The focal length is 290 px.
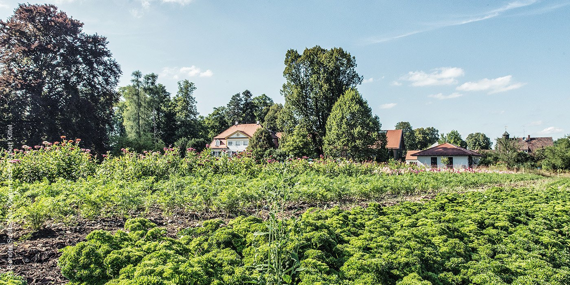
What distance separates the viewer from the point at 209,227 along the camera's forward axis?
145 inches

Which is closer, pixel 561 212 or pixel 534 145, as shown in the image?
pixel 561 212

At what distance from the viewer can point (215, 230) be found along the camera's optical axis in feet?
12.0

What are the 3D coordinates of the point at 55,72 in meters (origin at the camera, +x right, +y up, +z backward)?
(-16.49, 5.02, -20.91)

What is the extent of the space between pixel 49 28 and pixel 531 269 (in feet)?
89.5

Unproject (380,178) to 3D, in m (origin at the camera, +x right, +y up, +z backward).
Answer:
(3.28, -1.26, -10.05)

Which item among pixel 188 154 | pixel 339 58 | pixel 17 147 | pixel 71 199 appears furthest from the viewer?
pixel 339 58

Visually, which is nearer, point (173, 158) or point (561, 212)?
point (561, 212)

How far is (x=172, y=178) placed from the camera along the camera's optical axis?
7.23 metres

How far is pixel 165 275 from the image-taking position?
7.58 feet

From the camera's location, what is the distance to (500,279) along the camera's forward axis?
2863 millimetres

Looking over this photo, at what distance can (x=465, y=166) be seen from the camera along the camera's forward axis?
28250 millimetres

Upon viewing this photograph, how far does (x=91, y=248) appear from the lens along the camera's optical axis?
108 inches

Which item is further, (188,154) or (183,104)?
(183,104)

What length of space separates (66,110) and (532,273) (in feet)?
82.0

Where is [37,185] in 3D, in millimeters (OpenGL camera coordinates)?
(-4484, -785, -5266)

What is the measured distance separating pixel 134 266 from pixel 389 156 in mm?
40064

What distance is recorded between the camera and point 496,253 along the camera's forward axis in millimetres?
3699

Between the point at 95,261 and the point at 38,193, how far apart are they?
126 inches

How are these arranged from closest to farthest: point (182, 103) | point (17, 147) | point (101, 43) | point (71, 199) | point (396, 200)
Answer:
point (71, 199), point (396, 200), point (17, 147), point (101, 43), point (182, 103)

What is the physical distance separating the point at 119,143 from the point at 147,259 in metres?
30.1

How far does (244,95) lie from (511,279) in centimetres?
7088

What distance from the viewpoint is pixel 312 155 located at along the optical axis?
92.4 ft
